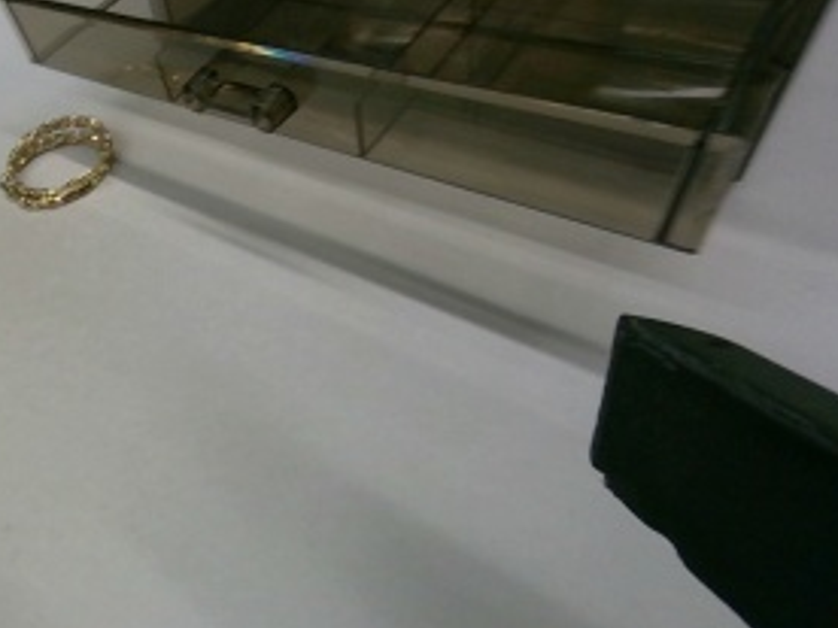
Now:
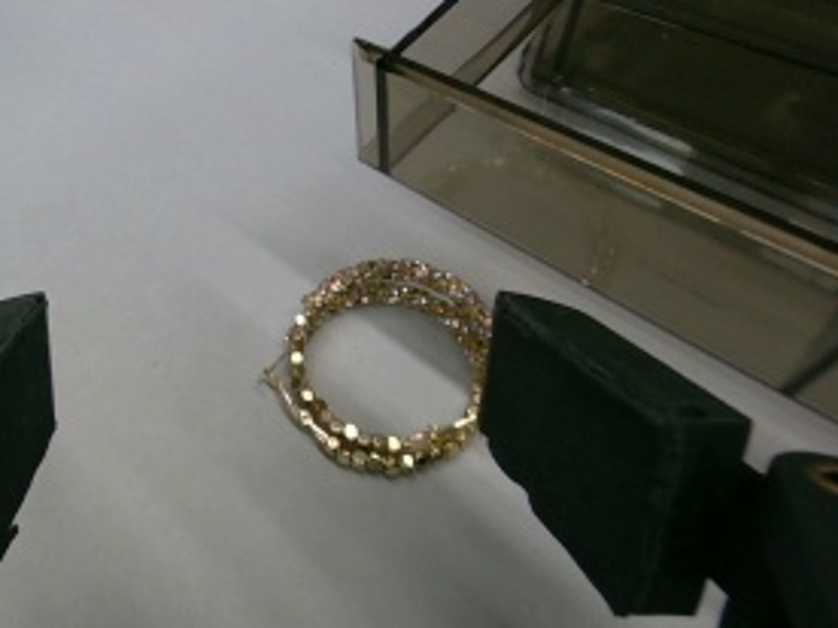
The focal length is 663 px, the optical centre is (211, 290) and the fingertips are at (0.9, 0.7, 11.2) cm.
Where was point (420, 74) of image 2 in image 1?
[32, 1]
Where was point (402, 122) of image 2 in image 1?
[35, 32]
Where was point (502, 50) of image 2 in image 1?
out of view
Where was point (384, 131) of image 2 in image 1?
[27, 39]
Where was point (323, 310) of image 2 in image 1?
[30, 150]
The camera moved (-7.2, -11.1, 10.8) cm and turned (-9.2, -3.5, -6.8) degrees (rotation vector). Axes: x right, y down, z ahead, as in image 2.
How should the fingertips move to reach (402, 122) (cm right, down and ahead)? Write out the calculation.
Match in image 1: (35, 32)
Lens distortion: small
Corrected for the turn = (35, 32) rotated by (9.2, 3.5, 6.8) degrees = (105, -114)
Parallax in x = 105 - 402 = -297 px
Pixels from centre = 105 - 211 = -106 px
Depth = (focal length * move right - pixels from centre * move ahead) / parallax = (663 * (-7.2) - (-106) * 10.8) / (-297) = (-4773.6 - (-1144.8)) / (-297) = -3628.8 / (-297) = 12.2 cm
Right of the camera = (x - centre x) * depth / focal length = (402 - 211) * 12.2 / 663 = 3.5 cm
Down from the camera = (y - centre y) * depth / focal length = (122 - 290) * 12.2 / 663 = -3.1 cm
From the fingertips = (right, down, depth) - fingertips = (3.5, -3.1, 12.2) - (0.9, 0.7, 11.2) = (2.6, -3.8, 1.0) cm
Between the fingers? no
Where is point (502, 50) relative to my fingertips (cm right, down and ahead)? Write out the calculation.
Match in image 1: out of view, so can't triangulate
Estimated depth ~ 13.9 cm
Right of the camera = (x - centre x) * depth / focal length = (502 - 211) * 13.9 / 663 = 6.1 cm
Down from the camera = (y - centre y) * depth / focal length = (50 - 290) * 13.9 / 663 = -5.0 cm
From the fingertips = (right, down, depth) - fingertips = (6.1, -5.0, 13.9) - (0.9, 0.7, 11.2) = (5.2, -5.7, 2.7) cm
Between the fingers? no
